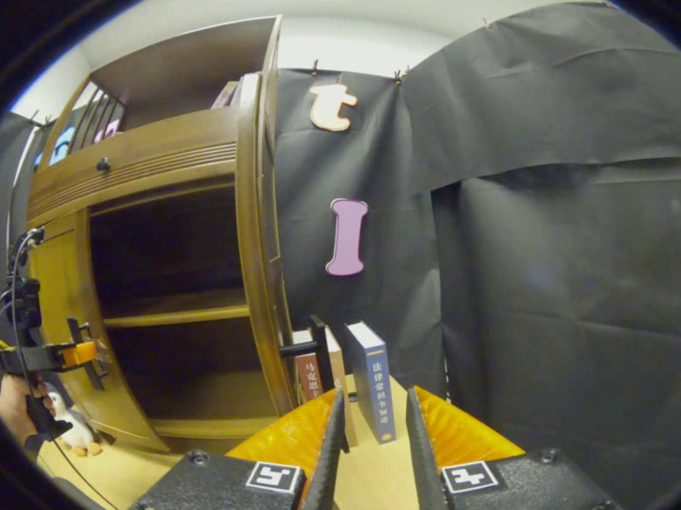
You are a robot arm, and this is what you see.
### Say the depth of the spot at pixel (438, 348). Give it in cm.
114.0 cm.

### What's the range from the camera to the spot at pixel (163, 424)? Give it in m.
0.448 m.

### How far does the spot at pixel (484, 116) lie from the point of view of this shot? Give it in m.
0.653 m.

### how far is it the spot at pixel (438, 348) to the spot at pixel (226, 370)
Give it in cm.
89.5 cm.

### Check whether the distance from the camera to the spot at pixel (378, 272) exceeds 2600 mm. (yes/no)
No.

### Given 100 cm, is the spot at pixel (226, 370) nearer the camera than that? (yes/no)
Yes.

